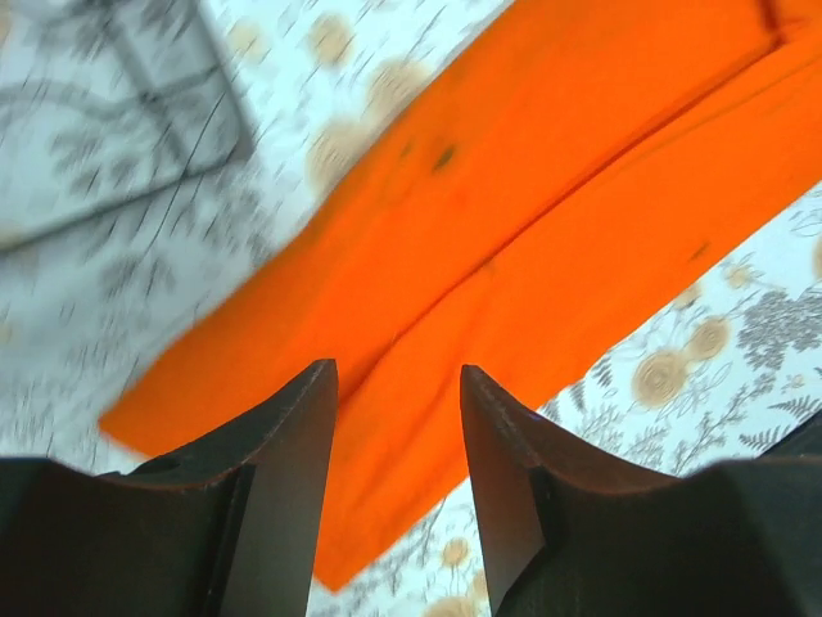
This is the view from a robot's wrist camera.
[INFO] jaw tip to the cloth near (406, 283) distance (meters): 0.118
